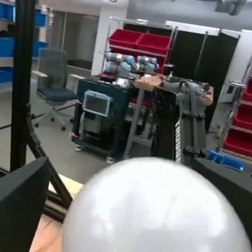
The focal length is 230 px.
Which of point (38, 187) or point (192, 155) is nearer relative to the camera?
point (38, 187)

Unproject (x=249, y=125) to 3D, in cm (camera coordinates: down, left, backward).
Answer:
(-0.4, -154.5, -302.1)

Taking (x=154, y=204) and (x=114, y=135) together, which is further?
(x=114, y=135)

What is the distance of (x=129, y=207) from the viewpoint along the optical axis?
70 millimetres

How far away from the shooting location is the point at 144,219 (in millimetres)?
67

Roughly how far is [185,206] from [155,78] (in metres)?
2.741

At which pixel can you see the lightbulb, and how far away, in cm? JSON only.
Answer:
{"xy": [152, 206], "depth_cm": 6.9}

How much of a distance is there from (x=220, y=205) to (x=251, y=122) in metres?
3.371

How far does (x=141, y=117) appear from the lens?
105.15 inches

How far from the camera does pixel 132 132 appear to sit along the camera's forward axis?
2.571 meters

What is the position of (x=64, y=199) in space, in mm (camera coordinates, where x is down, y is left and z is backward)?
(196, 166, -588)

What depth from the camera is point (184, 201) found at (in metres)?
0.071

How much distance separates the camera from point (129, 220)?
0.067 meters

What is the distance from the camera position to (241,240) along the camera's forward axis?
0.229ft

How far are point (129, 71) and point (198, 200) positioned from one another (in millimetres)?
2646

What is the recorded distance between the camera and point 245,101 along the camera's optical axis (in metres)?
2.987

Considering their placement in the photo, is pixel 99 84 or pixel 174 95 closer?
pixel 174 95

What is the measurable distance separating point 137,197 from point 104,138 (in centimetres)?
267.5
